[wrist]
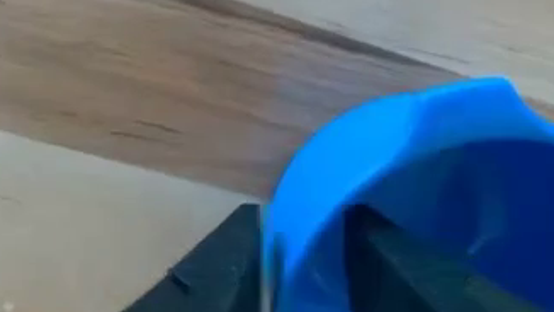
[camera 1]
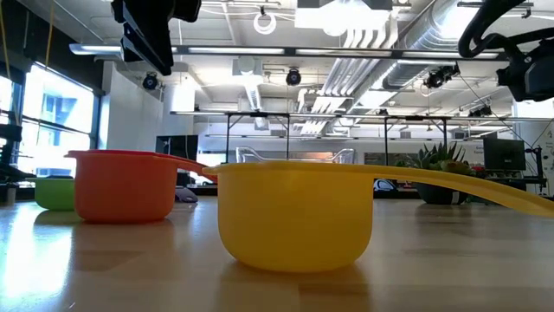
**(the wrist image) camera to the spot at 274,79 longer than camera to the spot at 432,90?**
yes

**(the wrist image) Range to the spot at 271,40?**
roughly 12.7 centimetres

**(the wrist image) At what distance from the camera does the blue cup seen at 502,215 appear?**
roughly 13.2 centimetres

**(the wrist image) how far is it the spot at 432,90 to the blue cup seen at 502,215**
roughly 5.6 centimetres

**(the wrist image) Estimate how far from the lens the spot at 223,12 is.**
roughly 12.4 centimetres

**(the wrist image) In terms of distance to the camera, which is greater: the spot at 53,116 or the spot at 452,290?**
the spot at 53,116

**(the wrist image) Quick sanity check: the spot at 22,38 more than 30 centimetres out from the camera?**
no

